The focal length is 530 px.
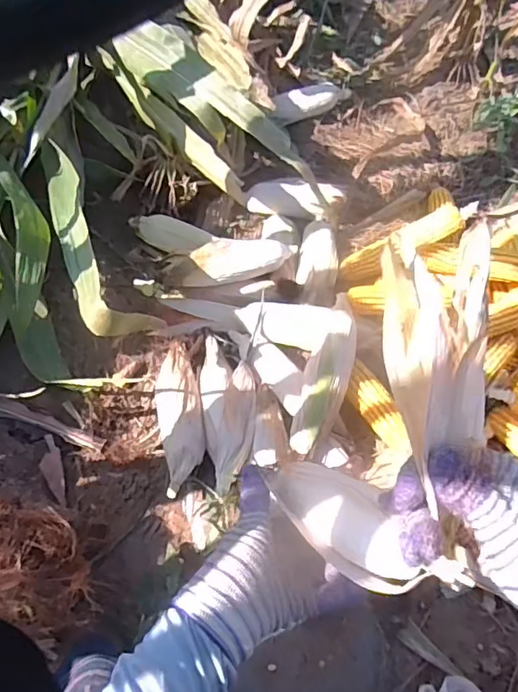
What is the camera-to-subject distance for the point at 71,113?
93.9 cm

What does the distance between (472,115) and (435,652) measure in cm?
99.6

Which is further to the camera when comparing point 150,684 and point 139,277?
point 139,277

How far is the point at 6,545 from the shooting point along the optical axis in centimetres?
59.7

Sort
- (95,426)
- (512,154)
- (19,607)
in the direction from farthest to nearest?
(512,154), (95,426), (19,607)

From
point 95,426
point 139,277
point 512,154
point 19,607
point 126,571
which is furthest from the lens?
point 512,154

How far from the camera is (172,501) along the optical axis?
750mm

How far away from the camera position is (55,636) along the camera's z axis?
640 millimetres

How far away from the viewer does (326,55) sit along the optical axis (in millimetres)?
1163

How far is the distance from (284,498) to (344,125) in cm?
90.5

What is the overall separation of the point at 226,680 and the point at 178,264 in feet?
1.98

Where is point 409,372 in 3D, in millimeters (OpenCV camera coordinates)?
(83, 15, 295)

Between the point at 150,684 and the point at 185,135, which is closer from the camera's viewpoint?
the point at 150,684

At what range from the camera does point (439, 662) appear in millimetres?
633

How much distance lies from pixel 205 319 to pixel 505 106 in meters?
0.77

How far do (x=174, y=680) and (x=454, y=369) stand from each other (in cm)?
26.1

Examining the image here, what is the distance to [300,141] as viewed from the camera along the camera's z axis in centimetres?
107.9

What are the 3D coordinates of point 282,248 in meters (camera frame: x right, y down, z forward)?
(0.039, -0.160, 0.879)

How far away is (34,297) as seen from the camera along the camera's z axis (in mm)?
782

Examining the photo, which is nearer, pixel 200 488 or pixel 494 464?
pixel 494 464

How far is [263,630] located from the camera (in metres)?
0.39

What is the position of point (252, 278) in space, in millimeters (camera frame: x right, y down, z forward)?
(-10, -110, 871)

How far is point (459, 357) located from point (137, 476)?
0.58m
